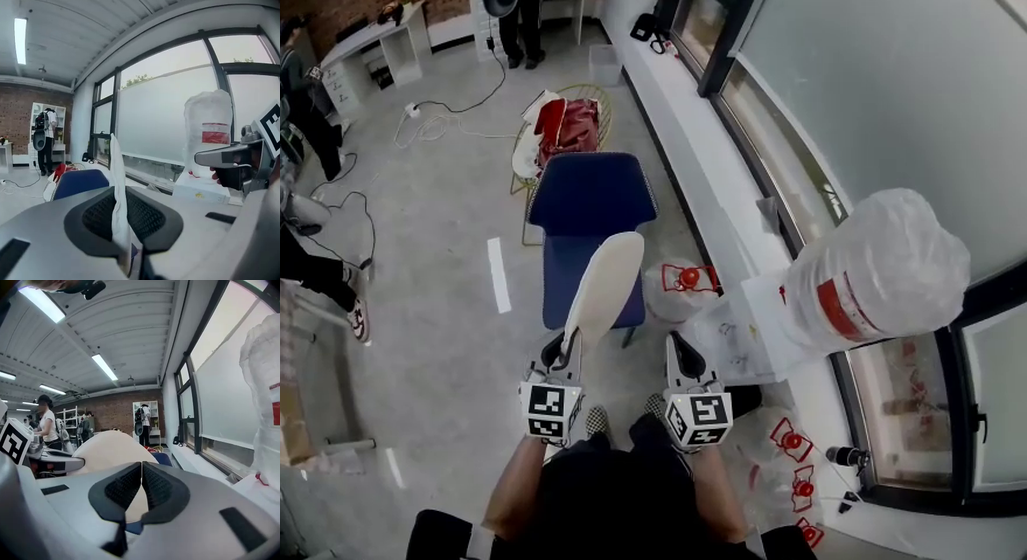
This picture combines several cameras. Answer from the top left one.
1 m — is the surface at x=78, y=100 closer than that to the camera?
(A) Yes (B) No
(B)
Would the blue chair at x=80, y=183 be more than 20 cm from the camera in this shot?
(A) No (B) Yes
(B)
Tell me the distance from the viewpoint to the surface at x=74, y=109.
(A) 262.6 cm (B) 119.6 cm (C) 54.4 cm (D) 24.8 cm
(A)
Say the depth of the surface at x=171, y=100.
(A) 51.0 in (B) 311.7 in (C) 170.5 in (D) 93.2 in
(A)
